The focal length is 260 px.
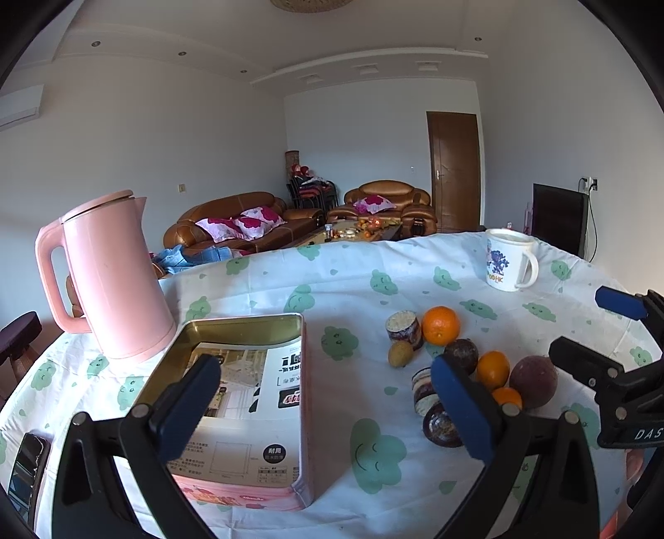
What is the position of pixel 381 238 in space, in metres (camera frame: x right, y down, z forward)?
(0.456, -0.369, 1.995)

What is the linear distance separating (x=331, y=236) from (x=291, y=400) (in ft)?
6.133

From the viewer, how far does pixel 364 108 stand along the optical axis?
3.563 metres

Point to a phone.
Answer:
(27, 469)

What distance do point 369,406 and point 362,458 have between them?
54 millimetres

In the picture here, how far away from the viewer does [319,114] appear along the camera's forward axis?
384.7cm

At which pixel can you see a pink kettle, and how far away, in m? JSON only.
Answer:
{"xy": [110, 278], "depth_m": 0.237}

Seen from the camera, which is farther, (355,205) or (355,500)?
(355,205)

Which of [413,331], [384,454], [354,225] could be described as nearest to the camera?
[384,454]

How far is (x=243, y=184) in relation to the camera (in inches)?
132.37

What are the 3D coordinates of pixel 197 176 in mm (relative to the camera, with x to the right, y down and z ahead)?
(-1547, -1297, 2599)

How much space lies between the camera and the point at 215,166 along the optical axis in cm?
283.0

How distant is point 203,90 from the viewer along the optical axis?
7.563ft

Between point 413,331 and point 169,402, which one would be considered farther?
point 413,331

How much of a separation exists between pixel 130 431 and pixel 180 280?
42.4 centimetres

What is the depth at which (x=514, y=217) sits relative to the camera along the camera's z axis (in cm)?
240.3

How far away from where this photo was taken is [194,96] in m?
2.216

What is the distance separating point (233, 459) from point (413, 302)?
316mm

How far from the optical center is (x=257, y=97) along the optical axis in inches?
129.35

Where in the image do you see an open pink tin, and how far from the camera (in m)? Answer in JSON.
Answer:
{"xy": [249, 398], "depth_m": 0.224}
